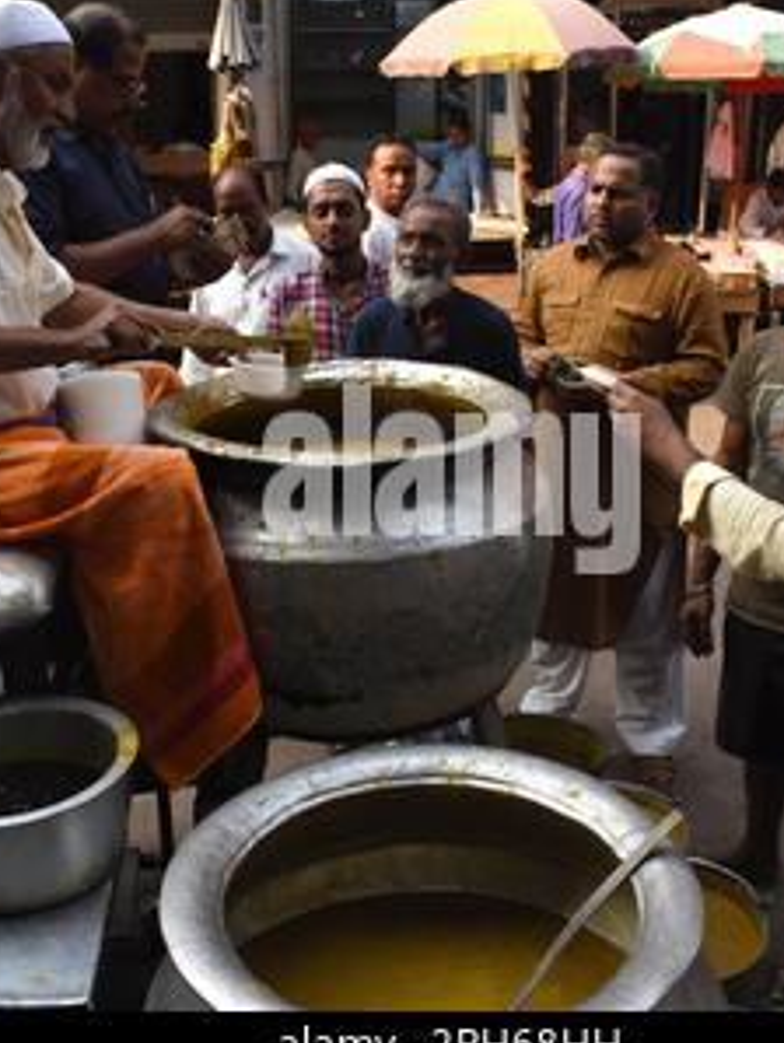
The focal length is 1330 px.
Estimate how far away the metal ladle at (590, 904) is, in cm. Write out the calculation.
Opposite edges: (679, 808), (507, 1009)
Physical span ≈ 42.9 cm
Apparent span = √((679 − 507)² + (1009 − 808)²) = 265 px
Distance = focal length × physical span / apparent span = 1330 × 42.9 / 265 = 215.3 cm
